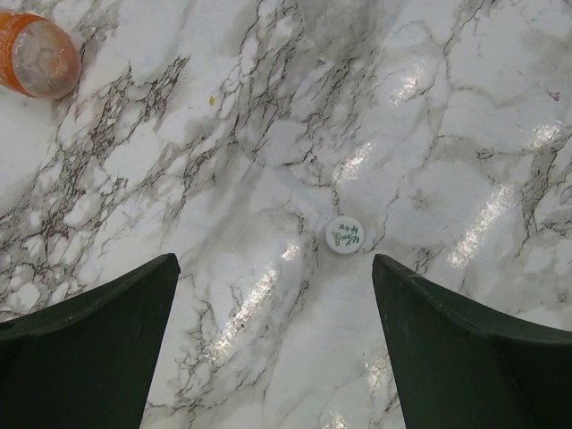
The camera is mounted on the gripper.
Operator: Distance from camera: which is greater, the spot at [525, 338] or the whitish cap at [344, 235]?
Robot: The whitish cap at [344, 235]
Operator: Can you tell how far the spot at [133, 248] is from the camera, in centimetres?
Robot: 30.0 cm
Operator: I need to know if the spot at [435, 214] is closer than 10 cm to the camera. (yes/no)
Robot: No
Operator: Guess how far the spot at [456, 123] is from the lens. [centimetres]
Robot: 27.3 cm
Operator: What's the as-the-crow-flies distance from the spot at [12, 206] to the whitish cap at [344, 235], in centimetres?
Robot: 30.3 cm
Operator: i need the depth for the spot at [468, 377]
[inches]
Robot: 2.8 in
